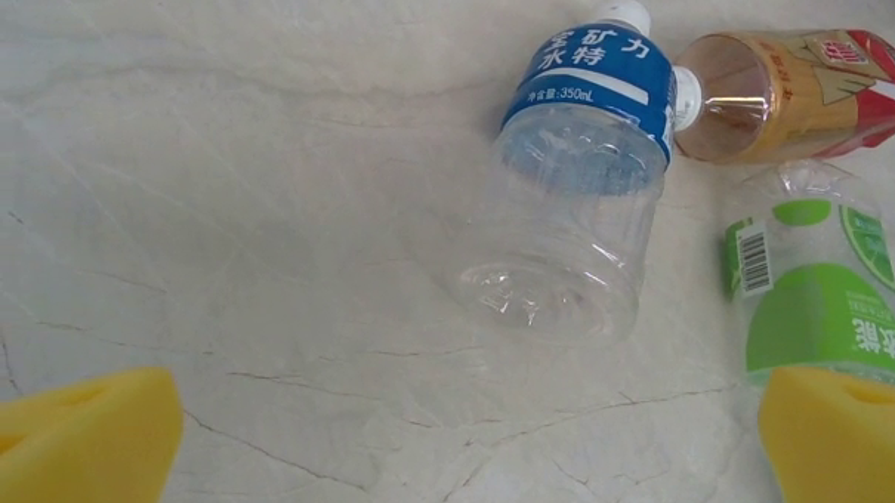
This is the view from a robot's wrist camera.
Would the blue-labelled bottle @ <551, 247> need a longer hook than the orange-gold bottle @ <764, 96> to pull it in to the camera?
no
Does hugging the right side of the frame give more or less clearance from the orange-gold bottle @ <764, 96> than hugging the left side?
less
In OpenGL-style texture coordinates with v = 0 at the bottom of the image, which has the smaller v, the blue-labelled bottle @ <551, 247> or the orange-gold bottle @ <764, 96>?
the blue-labelled bottle
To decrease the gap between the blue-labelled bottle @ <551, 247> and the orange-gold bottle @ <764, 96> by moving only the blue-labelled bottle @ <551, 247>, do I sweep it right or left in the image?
right
